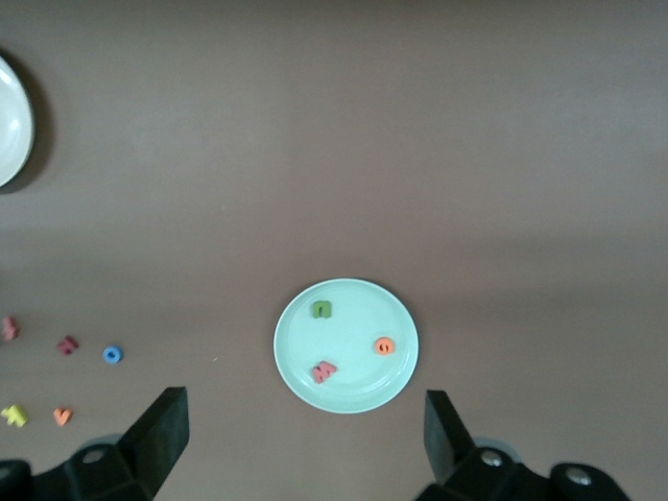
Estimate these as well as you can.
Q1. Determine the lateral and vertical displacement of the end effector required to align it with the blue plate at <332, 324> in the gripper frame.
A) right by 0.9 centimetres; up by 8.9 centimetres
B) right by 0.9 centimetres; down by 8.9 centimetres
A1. B) right by 0.9 centimetres; down by 8.9 centimetres

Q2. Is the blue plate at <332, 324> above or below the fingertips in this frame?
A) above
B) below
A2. A) above

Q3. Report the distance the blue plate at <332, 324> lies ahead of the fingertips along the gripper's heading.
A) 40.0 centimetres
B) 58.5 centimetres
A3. A) 40.0 centimetres

